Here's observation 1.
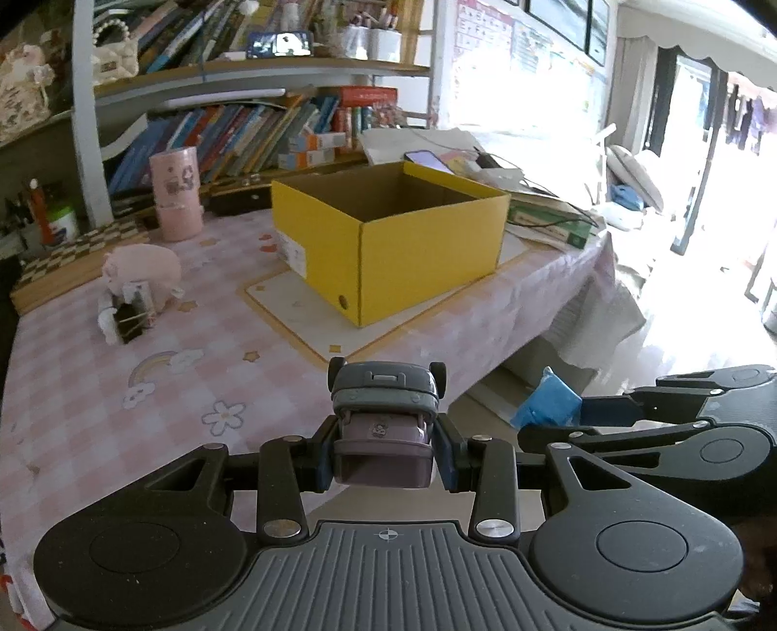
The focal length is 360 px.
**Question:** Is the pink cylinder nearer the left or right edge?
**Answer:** left

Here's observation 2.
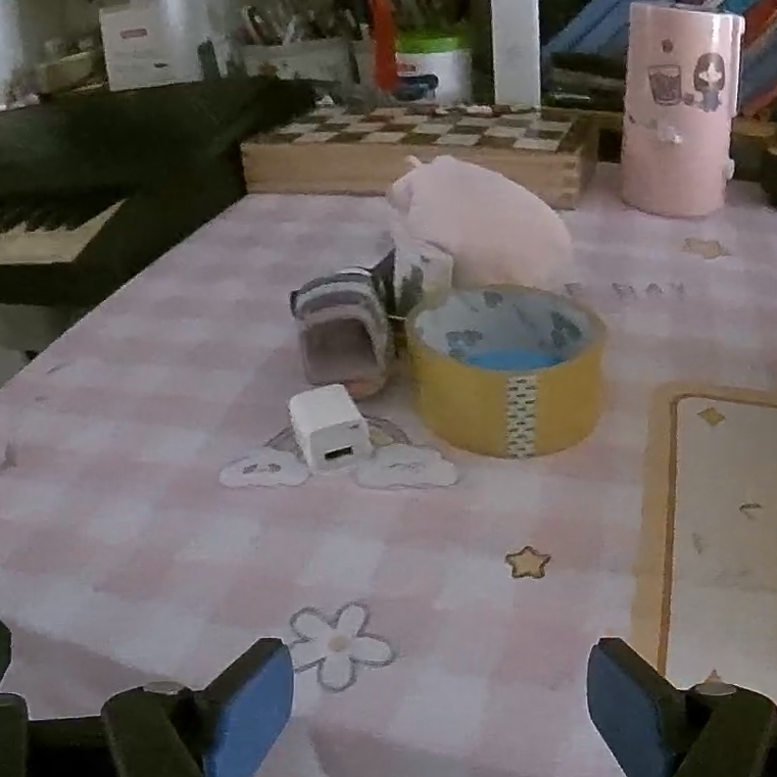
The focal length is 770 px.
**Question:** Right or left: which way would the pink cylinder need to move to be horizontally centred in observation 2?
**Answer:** left

